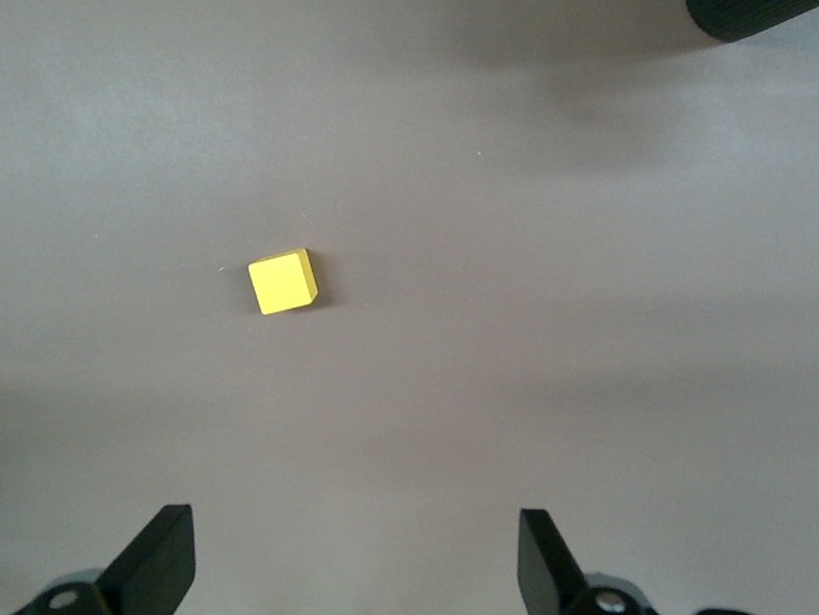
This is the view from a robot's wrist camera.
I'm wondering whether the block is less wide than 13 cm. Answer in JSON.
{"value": true}

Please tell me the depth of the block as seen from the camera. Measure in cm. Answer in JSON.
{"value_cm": 51.5}

